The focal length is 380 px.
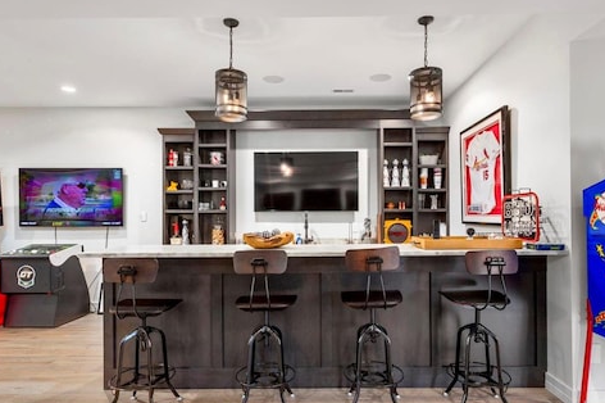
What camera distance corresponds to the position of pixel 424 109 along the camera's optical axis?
8.80 ft

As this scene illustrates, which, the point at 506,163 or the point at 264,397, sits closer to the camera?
the point at 264,397

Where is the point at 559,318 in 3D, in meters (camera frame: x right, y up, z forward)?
(1.79, -0.82, 2.50)

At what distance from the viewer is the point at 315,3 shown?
82.1 inches

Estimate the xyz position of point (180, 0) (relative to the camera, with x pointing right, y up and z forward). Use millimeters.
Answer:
(-642, 1057, 2069)

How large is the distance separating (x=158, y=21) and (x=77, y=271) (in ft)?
11.5

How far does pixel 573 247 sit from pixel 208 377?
2710mm

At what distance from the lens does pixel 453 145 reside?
14.8 ft

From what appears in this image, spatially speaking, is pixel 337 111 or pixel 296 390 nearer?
pixel 296 390

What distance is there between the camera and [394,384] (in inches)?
91.2

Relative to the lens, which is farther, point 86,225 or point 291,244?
point 86,225

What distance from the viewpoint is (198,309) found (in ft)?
9.14

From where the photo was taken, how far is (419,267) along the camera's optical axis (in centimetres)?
268

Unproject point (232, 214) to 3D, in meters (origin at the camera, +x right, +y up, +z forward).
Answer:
(-0.91, -0.18, 4.99)

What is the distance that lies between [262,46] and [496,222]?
8.56 feet

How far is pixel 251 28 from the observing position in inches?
119

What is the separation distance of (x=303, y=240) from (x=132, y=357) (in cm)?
249

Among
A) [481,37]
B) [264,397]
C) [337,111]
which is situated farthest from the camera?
[337,111]

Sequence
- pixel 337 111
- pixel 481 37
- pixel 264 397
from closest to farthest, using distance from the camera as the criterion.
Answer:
pixel 264 397 → pixel 481 37 → pixel 337 111

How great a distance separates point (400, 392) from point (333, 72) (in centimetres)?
301

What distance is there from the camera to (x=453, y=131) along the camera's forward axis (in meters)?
4.48

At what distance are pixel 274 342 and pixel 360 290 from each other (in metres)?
0.74

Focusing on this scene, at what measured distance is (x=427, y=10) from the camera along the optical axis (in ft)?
6.94
